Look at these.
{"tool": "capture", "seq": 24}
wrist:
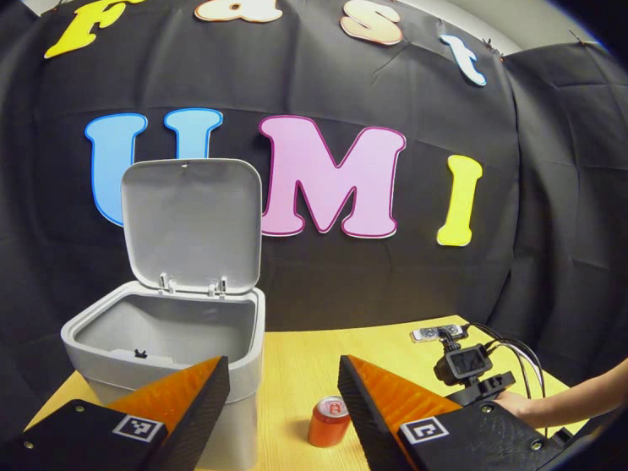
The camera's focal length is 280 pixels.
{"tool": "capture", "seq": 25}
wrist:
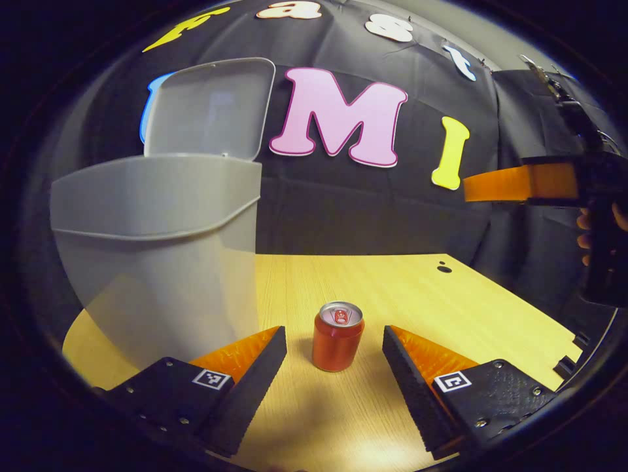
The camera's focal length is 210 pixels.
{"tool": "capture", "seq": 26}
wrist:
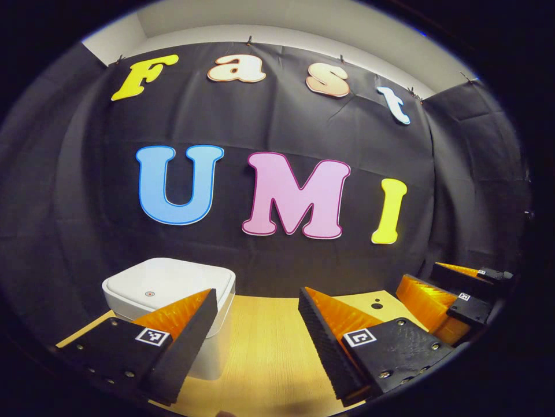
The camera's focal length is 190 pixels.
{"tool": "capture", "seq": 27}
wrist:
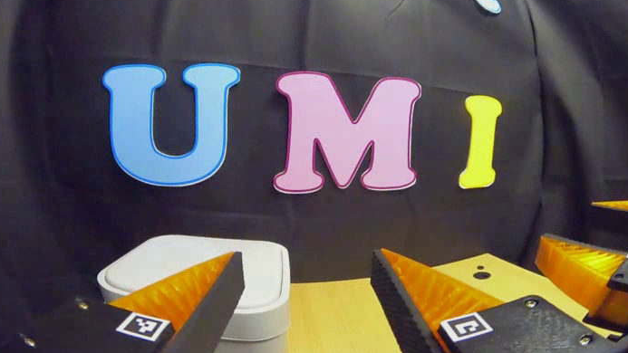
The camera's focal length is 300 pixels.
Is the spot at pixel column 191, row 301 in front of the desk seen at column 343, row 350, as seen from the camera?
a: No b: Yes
b
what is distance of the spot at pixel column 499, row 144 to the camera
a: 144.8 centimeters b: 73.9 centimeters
b
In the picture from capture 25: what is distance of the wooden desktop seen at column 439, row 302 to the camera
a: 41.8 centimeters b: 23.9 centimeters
a
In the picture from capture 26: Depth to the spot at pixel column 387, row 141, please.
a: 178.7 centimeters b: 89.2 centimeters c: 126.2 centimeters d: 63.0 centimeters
d
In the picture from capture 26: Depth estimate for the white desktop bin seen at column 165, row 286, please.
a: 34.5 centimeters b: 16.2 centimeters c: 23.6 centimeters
c
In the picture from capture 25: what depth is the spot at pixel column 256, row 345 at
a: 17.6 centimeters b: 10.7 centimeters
b
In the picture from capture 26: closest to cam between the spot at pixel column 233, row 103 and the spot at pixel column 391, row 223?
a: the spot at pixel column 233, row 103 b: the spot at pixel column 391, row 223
a
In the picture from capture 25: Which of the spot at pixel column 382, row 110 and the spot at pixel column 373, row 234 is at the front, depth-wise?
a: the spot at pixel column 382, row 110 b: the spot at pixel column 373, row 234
a
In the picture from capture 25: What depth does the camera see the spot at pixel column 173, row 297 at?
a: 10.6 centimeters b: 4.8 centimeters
a
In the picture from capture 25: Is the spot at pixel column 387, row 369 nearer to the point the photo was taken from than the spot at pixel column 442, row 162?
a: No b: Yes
b
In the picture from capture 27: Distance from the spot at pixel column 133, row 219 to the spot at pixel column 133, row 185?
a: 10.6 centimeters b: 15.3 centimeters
a
